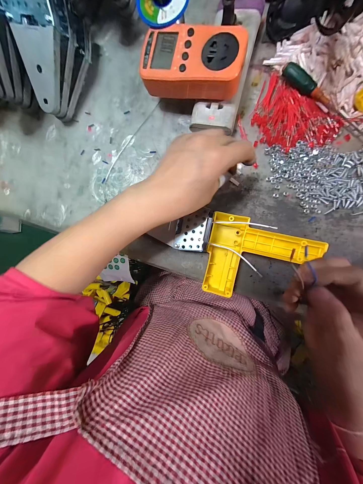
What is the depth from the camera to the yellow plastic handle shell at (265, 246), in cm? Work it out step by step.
Opposite edges: (206, 251), (327, 251)
Physical size parallel to the image plane ≈ 17.2 cm
Size in the image = 327 − 206 = 121 px
Focal length ≈ 170 px
Distance from the camera = focal length × physical size / size in the image = 170 × 17.2 / 121 = 24.2 cm
